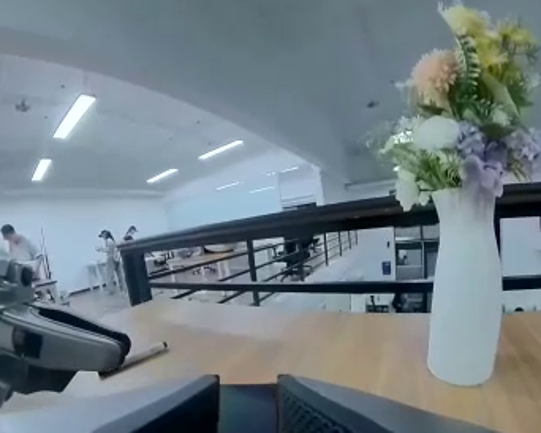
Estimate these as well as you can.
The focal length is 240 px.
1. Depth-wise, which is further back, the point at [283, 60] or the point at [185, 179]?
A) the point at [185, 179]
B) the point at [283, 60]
A
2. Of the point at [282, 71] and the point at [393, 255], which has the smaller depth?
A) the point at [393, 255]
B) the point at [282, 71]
B
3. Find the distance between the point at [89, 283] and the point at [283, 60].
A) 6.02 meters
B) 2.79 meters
A
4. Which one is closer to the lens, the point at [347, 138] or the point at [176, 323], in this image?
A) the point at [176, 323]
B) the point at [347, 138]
A
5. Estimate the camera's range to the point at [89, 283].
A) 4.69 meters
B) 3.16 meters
A
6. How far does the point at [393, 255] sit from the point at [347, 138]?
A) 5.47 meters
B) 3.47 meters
B
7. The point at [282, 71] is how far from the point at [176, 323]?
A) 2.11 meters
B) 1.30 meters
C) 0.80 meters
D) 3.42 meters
D
